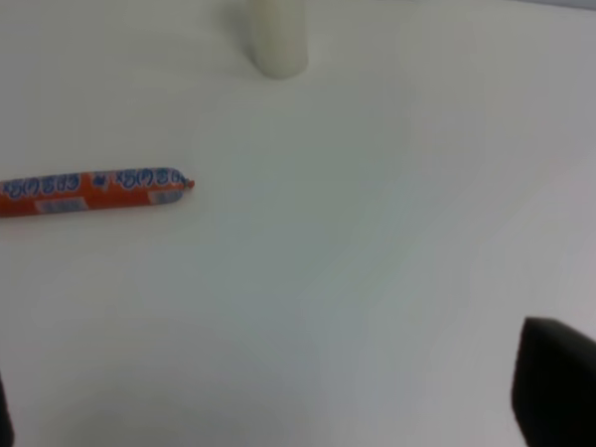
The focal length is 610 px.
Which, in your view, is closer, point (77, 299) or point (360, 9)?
point (77, 299)

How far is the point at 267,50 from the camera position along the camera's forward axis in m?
0.537

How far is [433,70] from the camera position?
0.550 m

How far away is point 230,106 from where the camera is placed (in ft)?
1.781

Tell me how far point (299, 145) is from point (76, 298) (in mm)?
211

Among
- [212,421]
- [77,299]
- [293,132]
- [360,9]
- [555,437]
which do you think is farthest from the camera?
[360,9]

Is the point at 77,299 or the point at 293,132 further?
the point at 293,132

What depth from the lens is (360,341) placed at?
40.0cm

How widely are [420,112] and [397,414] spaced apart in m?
0.262

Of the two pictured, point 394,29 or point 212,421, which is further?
point 394,29

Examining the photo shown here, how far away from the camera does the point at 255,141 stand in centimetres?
51.6

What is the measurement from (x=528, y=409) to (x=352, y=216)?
352mm

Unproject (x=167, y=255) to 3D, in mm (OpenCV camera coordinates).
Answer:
(-97, 24, 454)

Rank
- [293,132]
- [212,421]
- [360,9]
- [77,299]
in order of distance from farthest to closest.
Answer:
[360,9]
[293,132]
[77,299]
[212,421]

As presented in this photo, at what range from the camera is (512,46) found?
560 millimetres

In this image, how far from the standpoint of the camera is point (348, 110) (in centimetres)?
52.9

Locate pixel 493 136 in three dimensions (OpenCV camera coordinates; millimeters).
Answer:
(158, -70, 497)

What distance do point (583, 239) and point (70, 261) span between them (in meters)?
0.373

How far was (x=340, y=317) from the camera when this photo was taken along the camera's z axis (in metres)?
0.412

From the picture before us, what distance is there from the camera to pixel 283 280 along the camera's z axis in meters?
0.432

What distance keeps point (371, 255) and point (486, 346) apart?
0.329 ft

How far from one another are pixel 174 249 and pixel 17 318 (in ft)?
0.386

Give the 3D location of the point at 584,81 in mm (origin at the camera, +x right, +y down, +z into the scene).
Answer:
(244, -120, 526)
